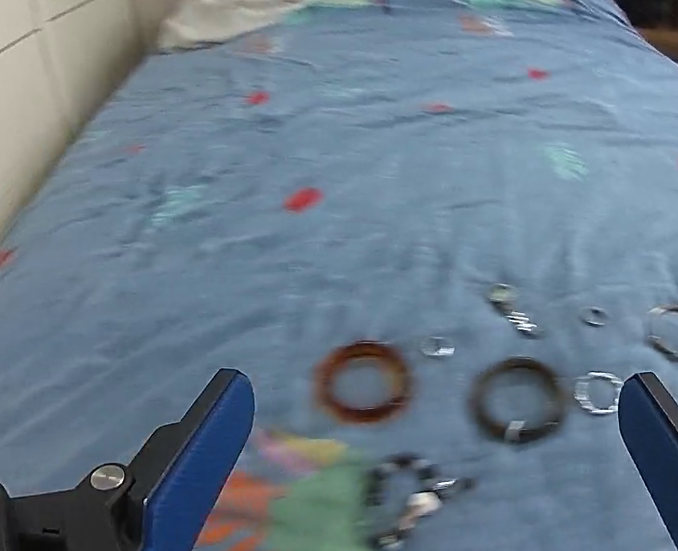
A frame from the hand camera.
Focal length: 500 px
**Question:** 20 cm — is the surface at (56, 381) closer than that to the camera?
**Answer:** No

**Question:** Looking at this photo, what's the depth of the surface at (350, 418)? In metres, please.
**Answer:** ~0.387 m

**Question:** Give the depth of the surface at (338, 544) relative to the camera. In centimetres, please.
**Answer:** ~31.6 cm

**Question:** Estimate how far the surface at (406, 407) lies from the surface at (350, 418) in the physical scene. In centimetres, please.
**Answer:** ~4.6 cm

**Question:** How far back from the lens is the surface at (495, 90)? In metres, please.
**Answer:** ~0.800 m

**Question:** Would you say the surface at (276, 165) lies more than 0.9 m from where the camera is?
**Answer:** No

